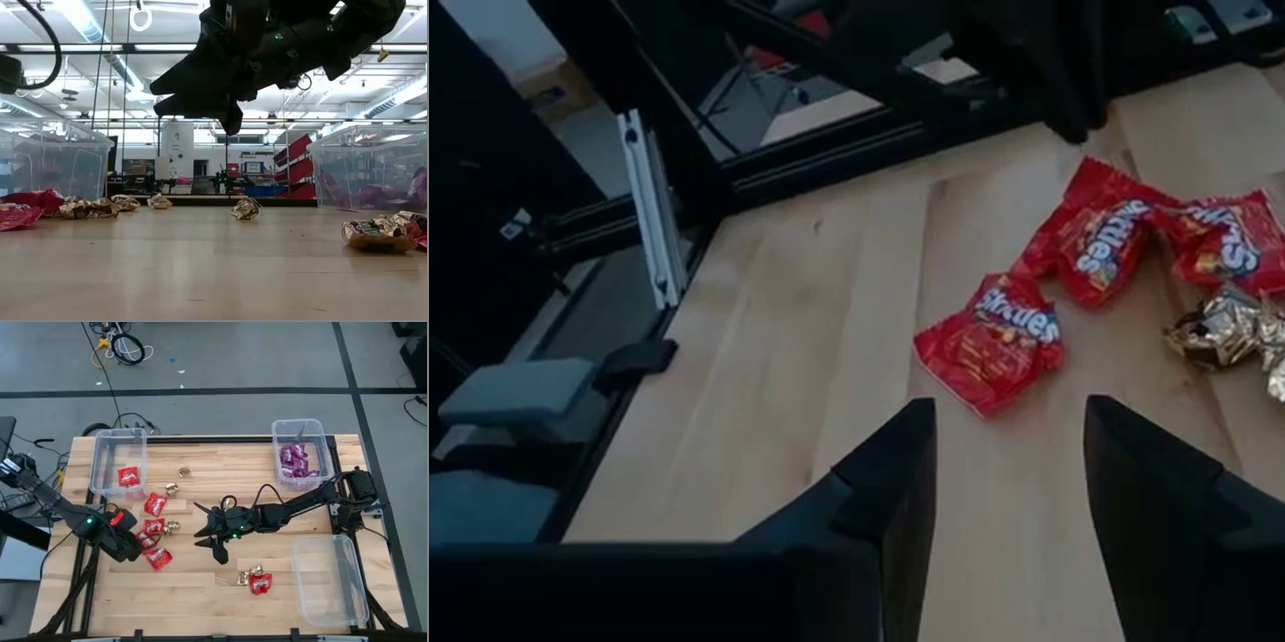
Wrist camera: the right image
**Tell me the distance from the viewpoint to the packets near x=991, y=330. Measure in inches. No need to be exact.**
11 inches

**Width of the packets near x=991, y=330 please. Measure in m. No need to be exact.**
0.06 metres

